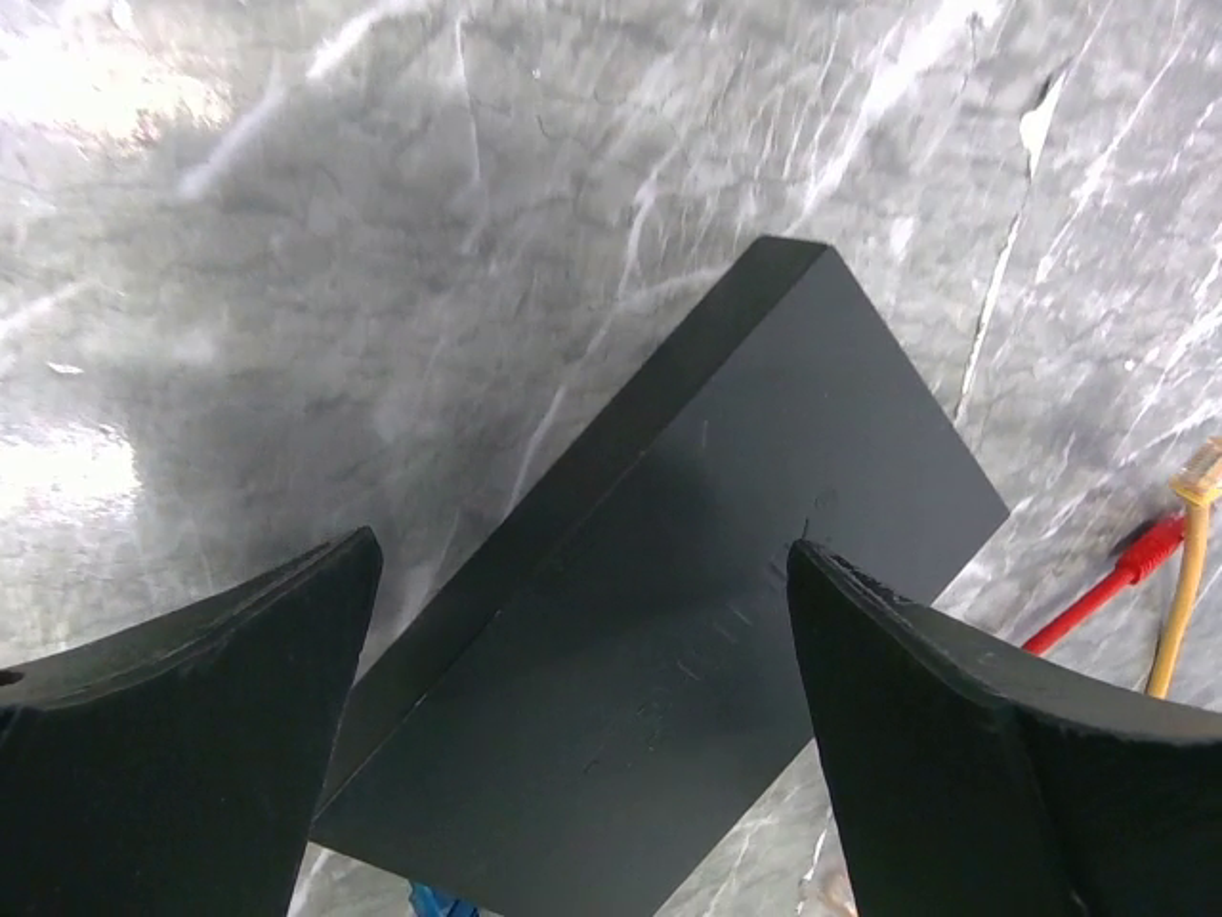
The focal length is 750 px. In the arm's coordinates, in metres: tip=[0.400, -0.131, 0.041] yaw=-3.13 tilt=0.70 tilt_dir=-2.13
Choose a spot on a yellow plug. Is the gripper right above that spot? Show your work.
Yellow plug: at (1198, 482)
Going straight down, the gripper lands at: (578, 552)
Gap right in the picture ≈ 0.252 m
Gap up in the picture ≈ -0.024 m, after correcting for the viewing angle (in raw pixels, the point is above the landing spot)
Picture right, in the arm's axes = (cos(yaw), sin(yaw)) = (cos(-3.13), sin(-3.13)) = (-1.000, -0.012)
Picture up, in the arm's axes = (-sin(yaw), cos(yaw)) = (0.012, -1.000)
Move = gap right * picture right + gap up * picture up = 0.252 * (-1.000, -0.012) + (-0.024) * (0.012, -1.000) = (-0.252, 0.021) m
Target = tip + move = (0.400, -0.131) + (-0.252, 0.021) = (0.148, -0.110) m
Length of the move = sqrt((-0.252)^2 + 0.021^2) = 0.253 m
Lined up (within 0.02 m)? 0.253 >= 0.02, so no
